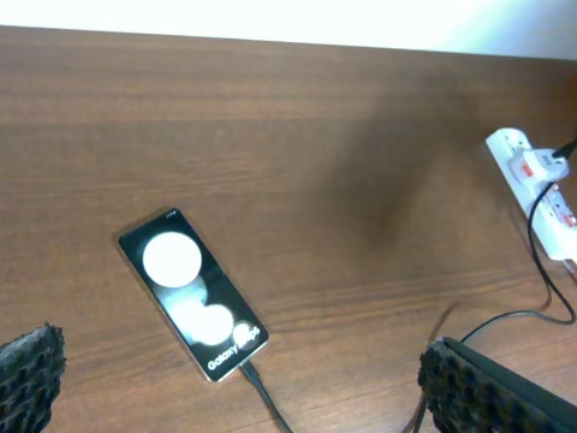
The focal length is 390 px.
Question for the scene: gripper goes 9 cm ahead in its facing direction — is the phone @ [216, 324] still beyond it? Yes.
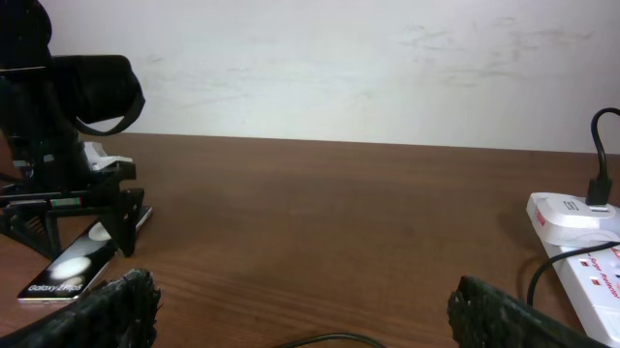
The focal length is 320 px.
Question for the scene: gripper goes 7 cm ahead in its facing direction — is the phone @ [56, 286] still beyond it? Yes.
